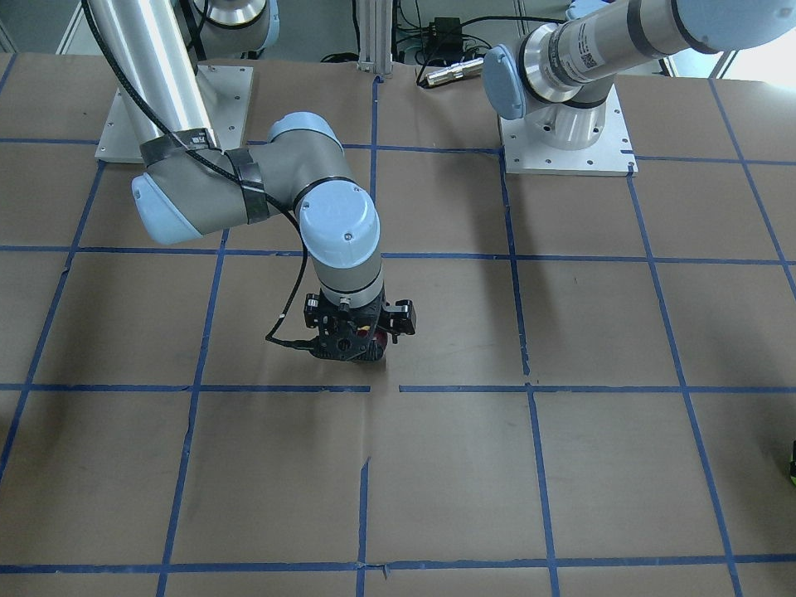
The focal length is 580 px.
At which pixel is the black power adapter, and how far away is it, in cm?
(443, 37), 228.6 cm
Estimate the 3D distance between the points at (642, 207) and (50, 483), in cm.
102.5
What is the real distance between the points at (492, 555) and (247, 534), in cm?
31.8
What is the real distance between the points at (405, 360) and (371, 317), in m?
0.219
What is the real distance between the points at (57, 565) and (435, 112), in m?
0.954
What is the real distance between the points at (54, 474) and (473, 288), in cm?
65.4
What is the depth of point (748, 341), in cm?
92.9
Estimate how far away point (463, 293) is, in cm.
94.5
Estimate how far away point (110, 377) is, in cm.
84.0
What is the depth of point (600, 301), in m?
0.947
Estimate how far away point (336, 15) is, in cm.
232.2
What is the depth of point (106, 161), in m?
1.039
